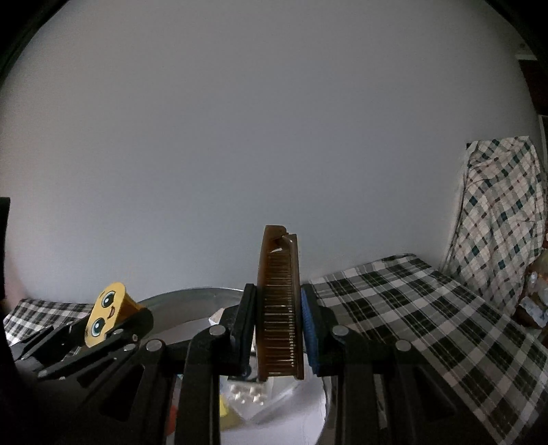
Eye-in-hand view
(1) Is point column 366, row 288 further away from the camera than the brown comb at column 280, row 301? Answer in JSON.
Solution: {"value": true}
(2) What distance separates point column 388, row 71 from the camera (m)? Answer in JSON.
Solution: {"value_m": 0.276}
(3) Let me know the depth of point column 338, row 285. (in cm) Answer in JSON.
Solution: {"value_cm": 36.0}
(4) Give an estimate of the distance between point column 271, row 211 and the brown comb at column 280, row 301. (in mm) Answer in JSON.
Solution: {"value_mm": 235}
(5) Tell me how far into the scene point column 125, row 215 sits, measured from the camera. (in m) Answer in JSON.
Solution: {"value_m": 0.287}
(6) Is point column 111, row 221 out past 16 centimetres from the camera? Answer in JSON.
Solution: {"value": true}
